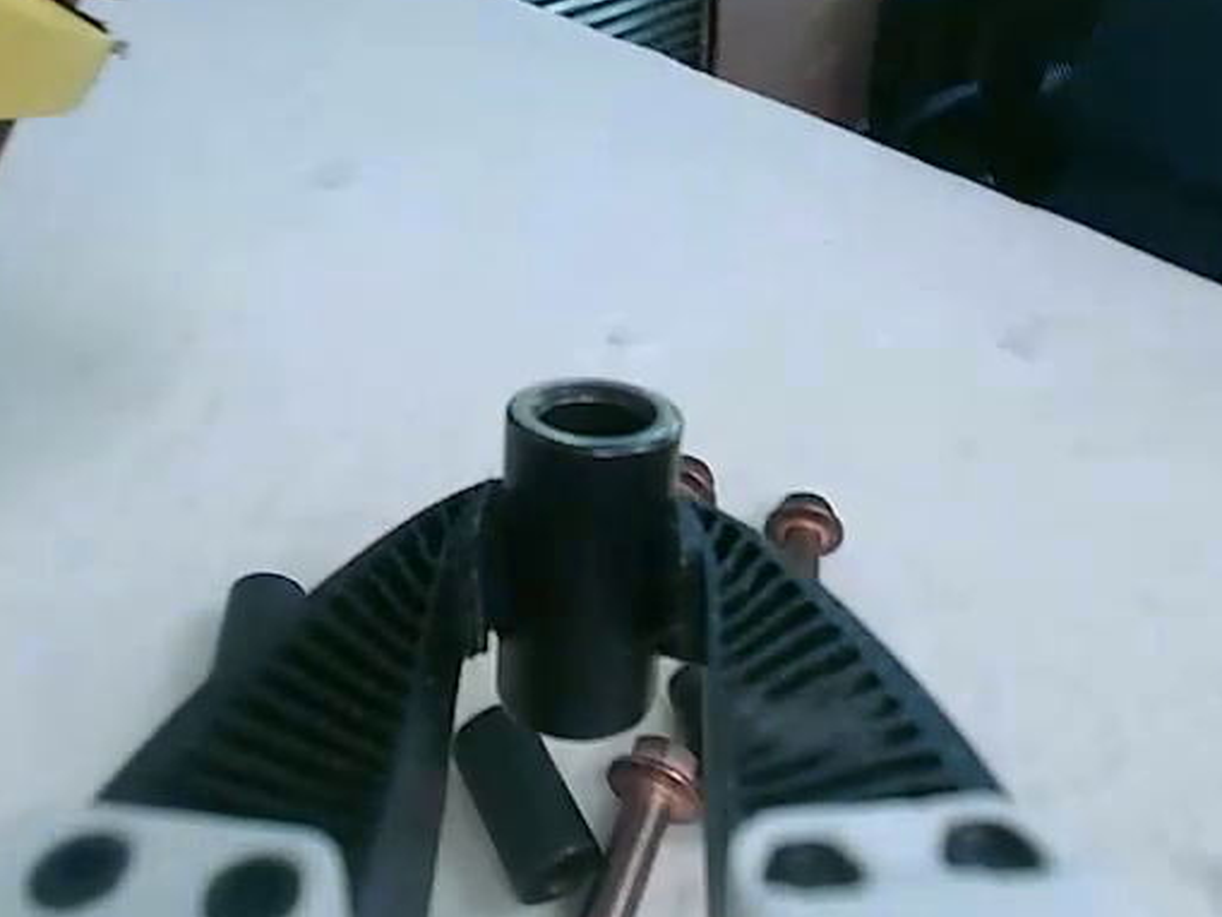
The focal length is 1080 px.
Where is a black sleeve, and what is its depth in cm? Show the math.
Location: (589, 610)
Opposite edges: (579, 740), (585, 380)
Apparent size = sqrt((585 - 579)^2 + (740 - 380)^2) = 360 px
Real size ≈ 4.2 cm
Distance = focal length * real size / apparent size = 1080 * 4.2 / 360 = 12.6 cm
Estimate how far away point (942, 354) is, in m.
0.357
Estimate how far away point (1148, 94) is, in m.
0.543
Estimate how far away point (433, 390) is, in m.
0.313
